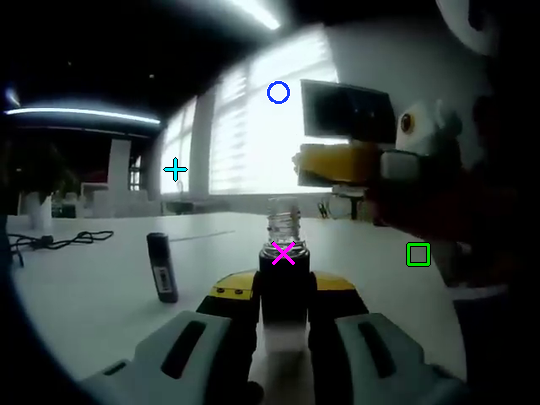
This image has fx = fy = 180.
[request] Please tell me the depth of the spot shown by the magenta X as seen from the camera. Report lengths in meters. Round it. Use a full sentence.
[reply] From where the picture was taken, the spot shown by the magenta X is about 0.1 m away.
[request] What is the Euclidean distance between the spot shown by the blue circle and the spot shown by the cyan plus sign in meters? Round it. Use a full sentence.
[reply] From the spot shown by the blue circle to the spot shown by the cyan plus sign it is 2.6 m.
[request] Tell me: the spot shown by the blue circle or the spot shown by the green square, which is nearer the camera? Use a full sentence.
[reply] Comparing the spot shown by the blue circle and the spot shown by the green square, the smaller distance from the camera belongs to the spot shown by the green square.
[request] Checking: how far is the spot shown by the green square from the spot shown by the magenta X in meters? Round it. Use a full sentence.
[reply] As the crow flies, the spot shown by the green square to the spot shown by the magenta X is 0.4 m.
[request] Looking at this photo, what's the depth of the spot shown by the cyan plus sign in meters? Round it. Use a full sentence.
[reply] The spot shown by the cyan plus sign has a depth from the camera of 3.2 m.
